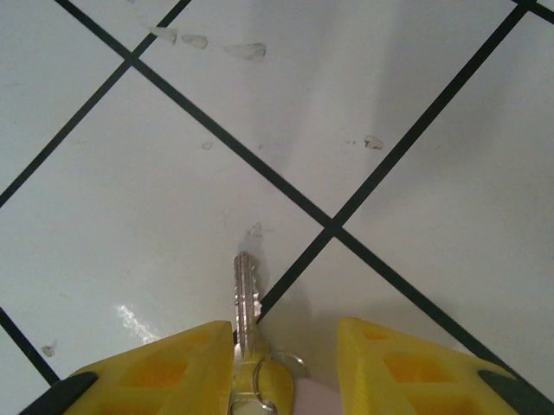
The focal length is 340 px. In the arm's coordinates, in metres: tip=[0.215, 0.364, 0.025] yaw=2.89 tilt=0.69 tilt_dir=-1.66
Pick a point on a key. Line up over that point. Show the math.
Key: pixel (270, 378)
Where the gripper would land: (289, 330)
Error right in the picture ~ -0.006 m
Error up in the picture ~ -0.013 m
Picture right, in the arm's axes = (cos(yaw), sin(yaw)) = (cos(2.89), sin(2.89)) = (-0.969, 0.249)
Picture up, in the arm's axes = (-sin(yaw), cos(yaw)) = (-0.249, -0.969)
Move = error right * picture right + error up * picture up = -0.006 * (-0.969, 0.249) + (-0.013) * (-0.249, -0.969) = (0.009, 0.011) m
Target = tip + move = (0.215, 0.364) + (0.009, 0.011) = (0.224, 0.375) m
Distance to move = sqrt(0.009**2 + 0.011**2) = 0.014 m
Lined up before moving (within 0.02 m)? 0.014 < 0.02, so yes
